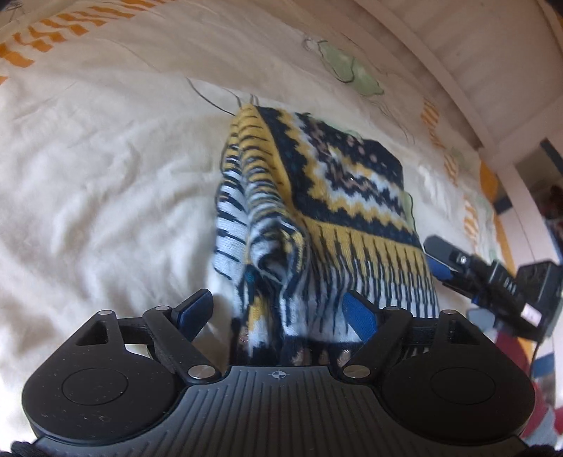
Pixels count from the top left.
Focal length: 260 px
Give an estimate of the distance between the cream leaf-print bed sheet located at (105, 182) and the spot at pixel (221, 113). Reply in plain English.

Roughly 12.4 cm in a straight line.

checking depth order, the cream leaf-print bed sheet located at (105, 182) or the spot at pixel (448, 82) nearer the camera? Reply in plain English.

Closer: the cream leaf-print bed sheet located at (105, 182)

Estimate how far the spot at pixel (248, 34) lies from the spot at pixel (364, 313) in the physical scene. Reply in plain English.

roughly 44.5 cm

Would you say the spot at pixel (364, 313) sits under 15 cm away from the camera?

yep

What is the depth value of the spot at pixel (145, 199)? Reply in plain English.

Close to 14.5 cm.

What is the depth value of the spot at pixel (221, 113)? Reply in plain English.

Roughly 21.3 cm from the viewpoint.

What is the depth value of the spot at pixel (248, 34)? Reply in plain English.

Estimated at 34.2 cm.

